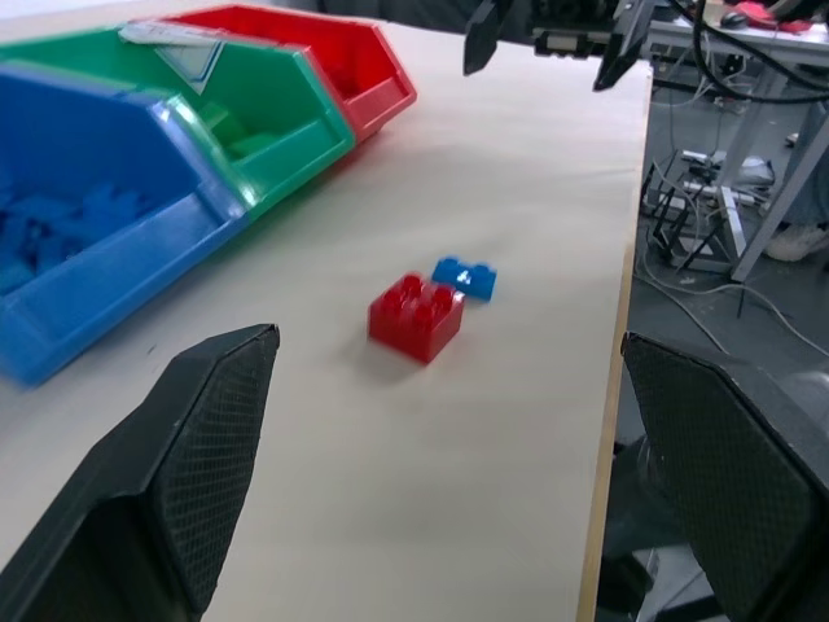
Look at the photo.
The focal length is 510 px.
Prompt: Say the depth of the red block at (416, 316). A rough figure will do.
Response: Estimated at 0.21 m.

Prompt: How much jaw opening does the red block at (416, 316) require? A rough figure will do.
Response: Maybe 0.04 m.

